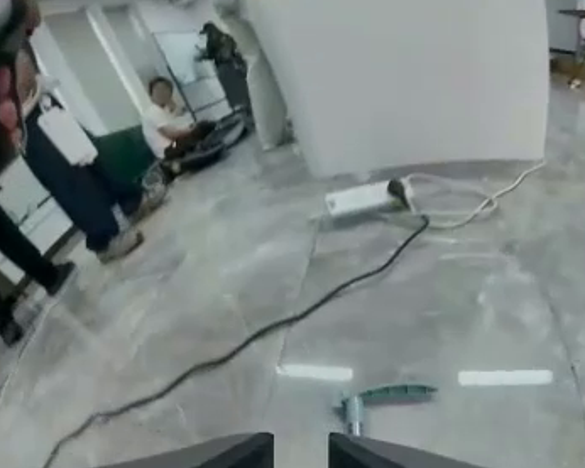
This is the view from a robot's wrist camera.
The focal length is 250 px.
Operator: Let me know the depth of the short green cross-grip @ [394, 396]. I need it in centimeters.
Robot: Roughly 25.4 cm.
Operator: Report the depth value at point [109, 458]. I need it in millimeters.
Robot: Roughly 252 mm.
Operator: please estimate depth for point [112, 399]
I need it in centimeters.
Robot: Roughly 35.7 cm.
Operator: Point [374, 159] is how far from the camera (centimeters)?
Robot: Roughly 84.9 cm.
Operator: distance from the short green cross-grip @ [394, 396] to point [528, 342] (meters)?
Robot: Roughly 0.210 m.
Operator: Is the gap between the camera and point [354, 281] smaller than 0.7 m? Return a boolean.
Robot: True
